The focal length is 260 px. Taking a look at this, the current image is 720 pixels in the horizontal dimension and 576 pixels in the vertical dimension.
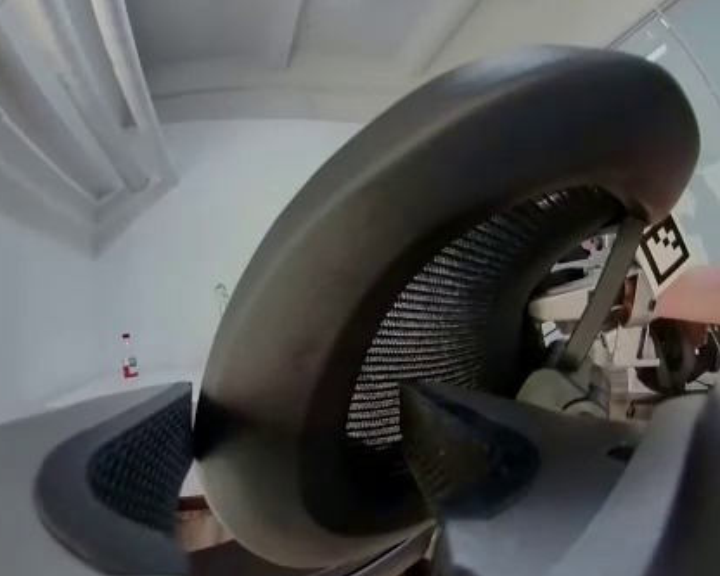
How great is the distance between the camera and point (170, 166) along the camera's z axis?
110.4 cm

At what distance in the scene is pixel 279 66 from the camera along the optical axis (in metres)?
1.786

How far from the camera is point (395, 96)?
2337 mm

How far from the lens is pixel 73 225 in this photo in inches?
31.85

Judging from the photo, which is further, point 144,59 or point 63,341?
point 144,59

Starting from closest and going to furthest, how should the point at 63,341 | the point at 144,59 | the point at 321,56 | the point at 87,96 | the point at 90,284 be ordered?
the point at 87,96 → the point at 63,341 → the point at 90,284 → the point at 144,59 → the point at 321,56

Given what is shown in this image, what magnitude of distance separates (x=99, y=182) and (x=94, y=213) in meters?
0.202

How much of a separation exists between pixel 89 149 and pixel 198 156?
2.336ft

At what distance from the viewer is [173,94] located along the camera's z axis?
136.4 cm

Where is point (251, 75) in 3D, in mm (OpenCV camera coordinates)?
(-849, -1846, 1674)

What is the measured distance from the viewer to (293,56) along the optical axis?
1.862 meters

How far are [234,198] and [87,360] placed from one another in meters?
1.262

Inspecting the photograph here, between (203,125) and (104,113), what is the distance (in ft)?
2.987

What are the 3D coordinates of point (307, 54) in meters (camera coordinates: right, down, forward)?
(-0.395, -2.253, 1.907)

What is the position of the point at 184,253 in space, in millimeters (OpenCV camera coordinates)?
(-1005, -187, 1268)

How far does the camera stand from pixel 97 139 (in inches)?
27.02

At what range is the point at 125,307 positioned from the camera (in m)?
1.083

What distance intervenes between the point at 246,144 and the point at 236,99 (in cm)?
57.5

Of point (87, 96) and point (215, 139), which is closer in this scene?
point (87, 96)

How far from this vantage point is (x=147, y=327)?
3.724ft

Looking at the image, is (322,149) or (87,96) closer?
(87,96)

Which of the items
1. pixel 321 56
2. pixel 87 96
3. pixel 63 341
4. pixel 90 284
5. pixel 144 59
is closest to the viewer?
pixel 87 96

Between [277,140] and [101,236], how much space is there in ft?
4.446
